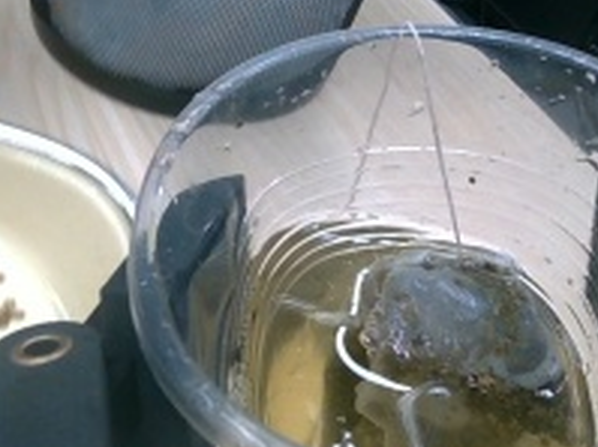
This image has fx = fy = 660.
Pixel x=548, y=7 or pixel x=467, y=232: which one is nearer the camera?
pixel x=467, y=232

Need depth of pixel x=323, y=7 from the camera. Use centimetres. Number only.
34.3

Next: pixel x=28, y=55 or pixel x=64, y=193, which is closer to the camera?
pixel x=64, y=193

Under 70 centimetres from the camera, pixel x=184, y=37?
yep

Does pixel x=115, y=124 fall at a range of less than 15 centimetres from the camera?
nope

